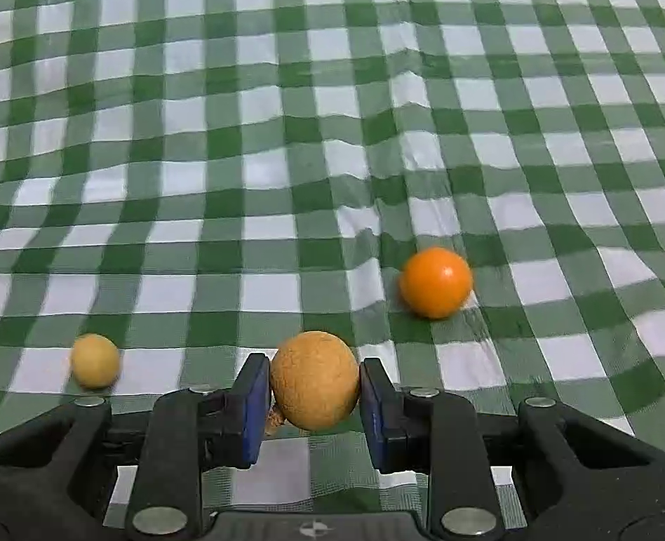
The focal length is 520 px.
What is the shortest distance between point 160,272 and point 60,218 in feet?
0.35

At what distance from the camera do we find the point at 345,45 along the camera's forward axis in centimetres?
40.9

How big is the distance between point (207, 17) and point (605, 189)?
1.160 feet

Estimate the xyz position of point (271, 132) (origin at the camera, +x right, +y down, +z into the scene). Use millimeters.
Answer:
(-46, -104, 385)

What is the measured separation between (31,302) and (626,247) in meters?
0.38

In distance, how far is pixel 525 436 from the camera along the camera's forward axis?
86mm

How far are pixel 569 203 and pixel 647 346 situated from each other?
13.3 cm

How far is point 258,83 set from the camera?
0.40 metres

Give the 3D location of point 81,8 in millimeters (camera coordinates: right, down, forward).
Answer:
(-225, -233, 387)

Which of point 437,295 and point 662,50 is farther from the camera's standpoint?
point 662,50

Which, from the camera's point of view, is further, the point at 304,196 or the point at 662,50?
the point at 662,50

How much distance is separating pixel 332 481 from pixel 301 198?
208 millimetres

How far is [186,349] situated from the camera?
25.9cm

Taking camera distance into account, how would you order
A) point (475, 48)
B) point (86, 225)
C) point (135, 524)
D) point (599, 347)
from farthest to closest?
point (475, 48)
point (86, 225)
point (599, 347)
point (135, 524)

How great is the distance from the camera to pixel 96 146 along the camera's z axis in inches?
14.94

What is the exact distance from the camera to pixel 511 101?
391 mm

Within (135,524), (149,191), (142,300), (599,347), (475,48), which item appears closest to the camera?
(135,524)

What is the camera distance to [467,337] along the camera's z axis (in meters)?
0.27

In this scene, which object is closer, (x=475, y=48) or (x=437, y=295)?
(x=437, y=295)

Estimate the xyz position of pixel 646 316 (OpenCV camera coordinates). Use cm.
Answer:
(18.0, 2.9, 26.2)

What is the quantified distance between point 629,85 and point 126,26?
0.44 metres

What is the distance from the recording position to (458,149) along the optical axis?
14.72 inches

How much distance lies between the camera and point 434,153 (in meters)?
0.37
